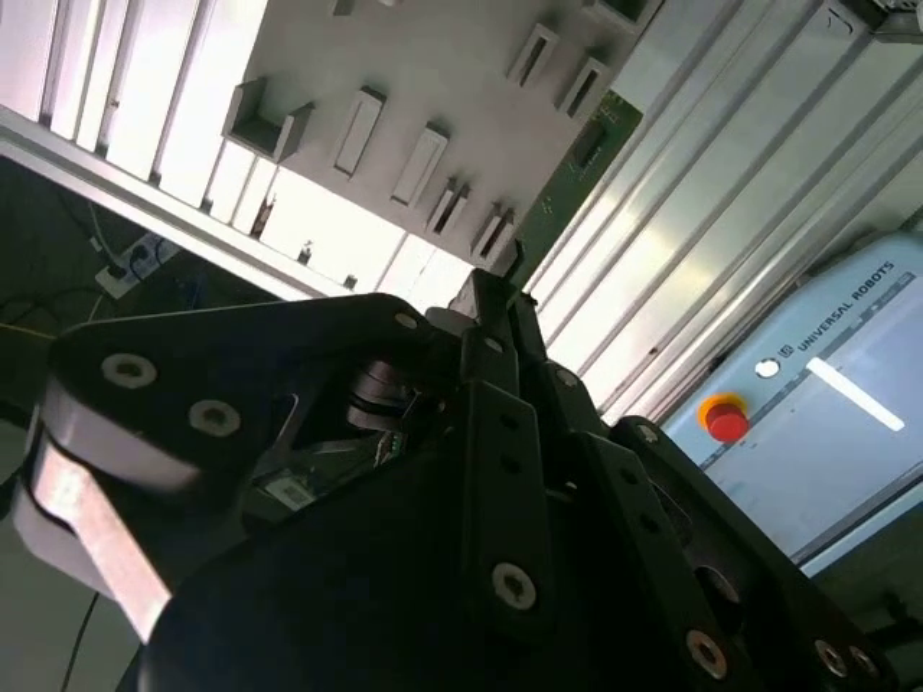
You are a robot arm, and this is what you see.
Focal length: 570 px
- If the photo is rotated 180 degrees, on which side of the socket does the red button at (726, 421) appear, right or left?
- Left.
- Does reaching the red button at (726, 421) with the camera take a longer move than reaching the socket?
- No.
- A robot computes the horizontal offset from the red button at (726, 421) to the socket in image pixels, with x increasing rightward. Is that offset negative or positive?
- Negative.
- If you guide a person sharing the camera's view toward the green board at (607, 130) by clock directions, with 12 straight ahead, is it closer to 9 o'clock or 3 o'clock?
- 3 o'clock.
